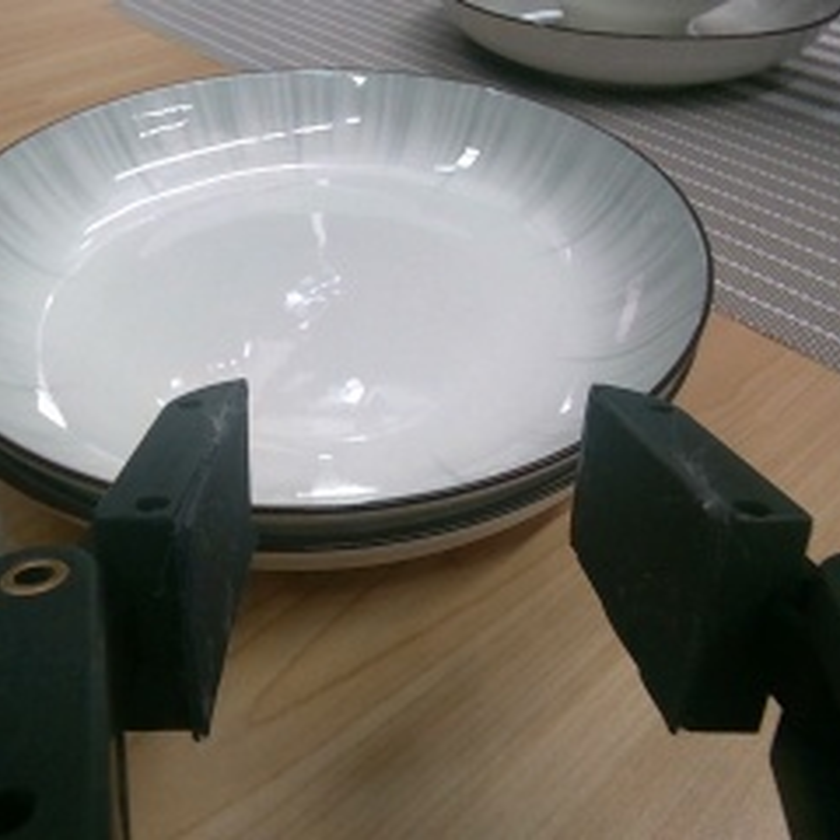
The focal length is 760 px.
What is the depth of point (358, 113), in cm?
24.2
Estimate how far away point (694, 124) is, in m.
0.305
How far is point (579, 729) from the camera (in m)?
0.131
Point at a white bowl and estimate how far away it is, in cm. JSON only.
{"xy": [386, 243], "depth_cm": 22.2}
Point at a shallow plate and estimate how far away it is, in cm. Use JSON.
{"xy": [757, 40], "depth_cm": 28.5}
